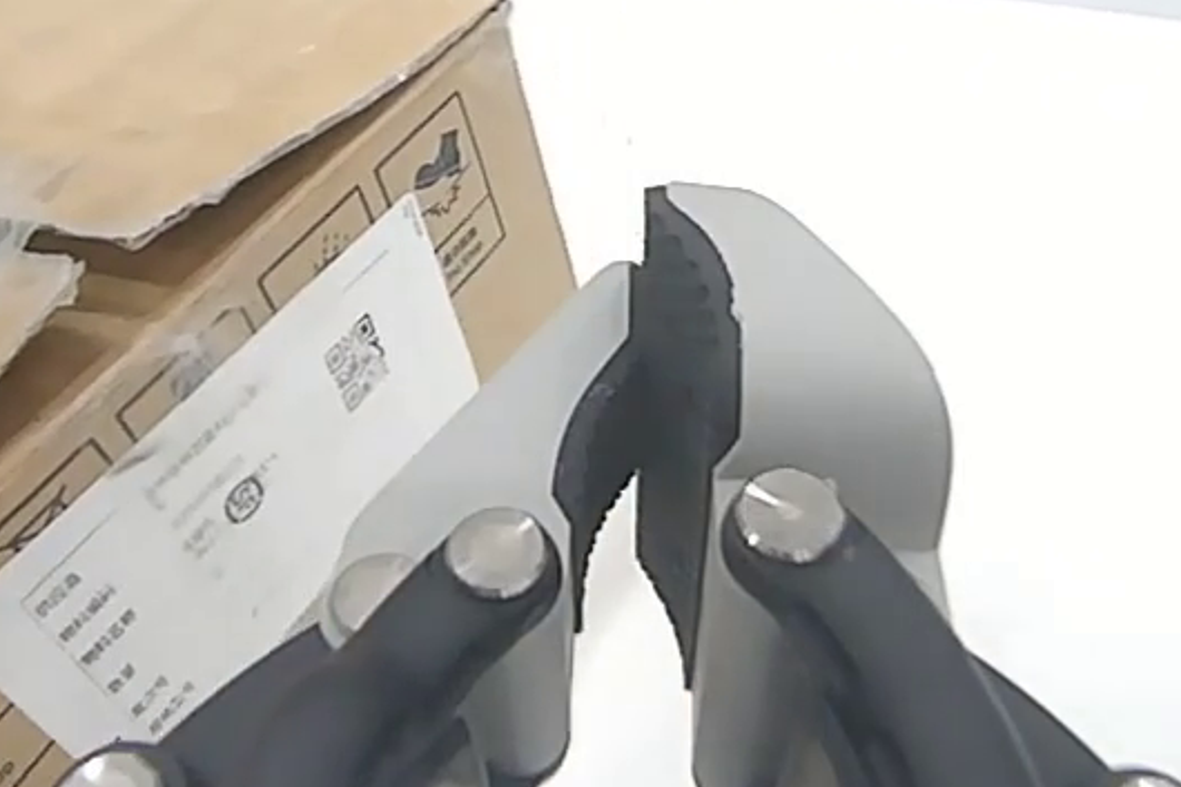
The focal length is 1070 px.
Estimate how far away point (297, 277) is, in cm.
23.2
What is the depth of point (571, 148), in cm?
48.7
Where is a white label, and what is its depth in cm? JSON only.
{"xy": [197, 554], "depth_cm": 22.7}
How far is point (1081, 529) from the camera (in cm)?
32.0
